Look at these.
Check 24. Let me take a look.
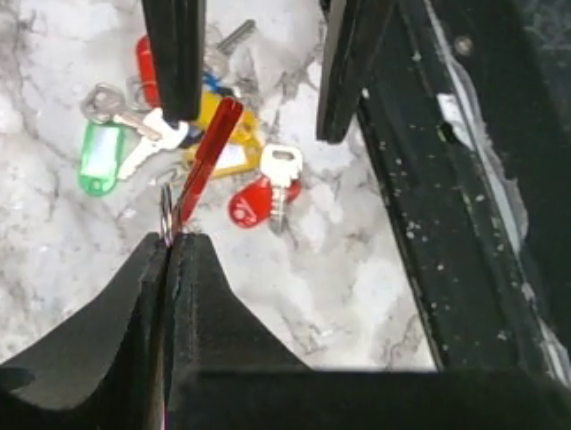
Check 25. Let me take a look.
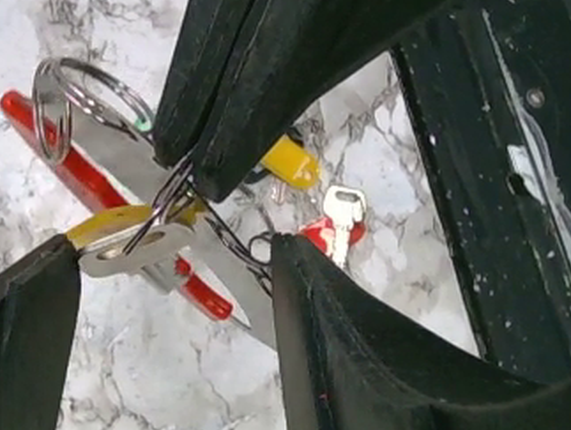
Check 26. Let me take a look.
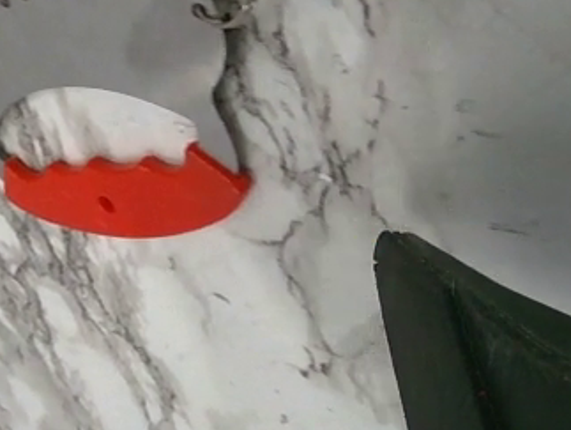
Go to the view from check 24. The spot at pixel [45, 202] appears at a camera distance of 39.0 cm.
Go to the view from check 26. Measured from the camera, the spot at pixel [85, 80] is 19.2 cm away.
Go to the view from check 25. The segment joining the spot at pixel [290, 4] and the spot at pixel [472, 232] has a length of 34.7 cm.
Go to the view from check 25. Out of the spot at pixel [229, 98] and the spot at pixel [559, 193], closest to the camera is the spot at pixel [229, 98].
